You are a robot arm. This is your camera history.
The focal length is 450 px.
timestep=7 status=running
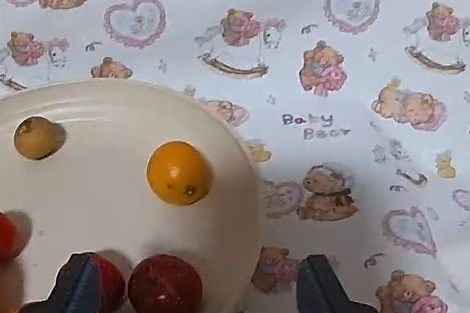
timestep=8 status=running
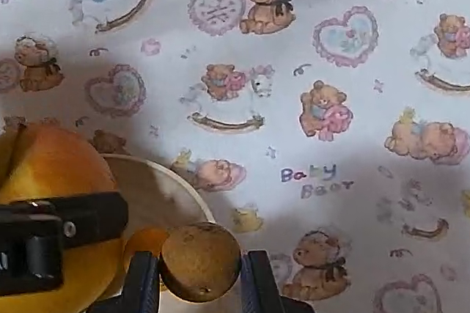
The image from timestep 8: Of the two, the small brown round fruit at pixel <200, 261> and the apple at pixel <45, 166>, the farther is the apple.
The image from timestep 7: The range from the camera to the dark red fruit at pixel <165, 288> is 151 millimetres.
